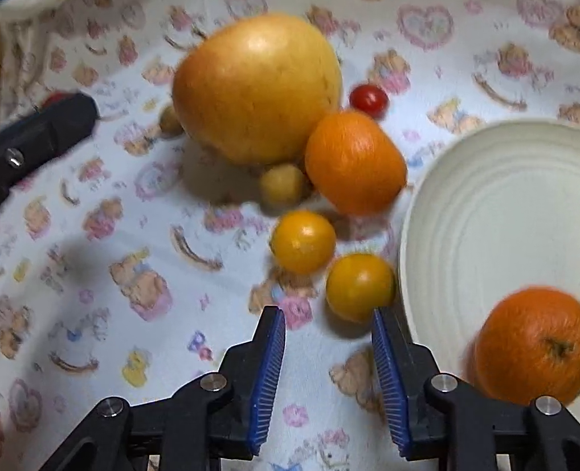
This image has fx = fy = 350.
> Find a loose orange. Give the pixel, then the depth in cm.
(x=355, y=162), 14.3 cm
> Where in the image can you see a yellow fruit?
(x=360, y=287)
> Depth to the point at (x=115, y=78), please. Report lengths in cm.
31.1
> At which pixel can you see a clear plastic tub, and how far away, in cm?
not in this picture
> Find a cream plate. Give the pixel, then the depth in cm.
(x=442, y=195), 14.9 cm
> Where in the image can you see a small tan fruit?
(x=281, y=185)
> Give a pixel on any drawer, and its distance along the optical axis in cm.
no drawer visible
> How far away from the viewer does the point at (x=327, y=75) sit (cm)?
15.5
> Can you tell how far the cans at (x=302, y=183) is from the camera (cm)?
no cans in this image
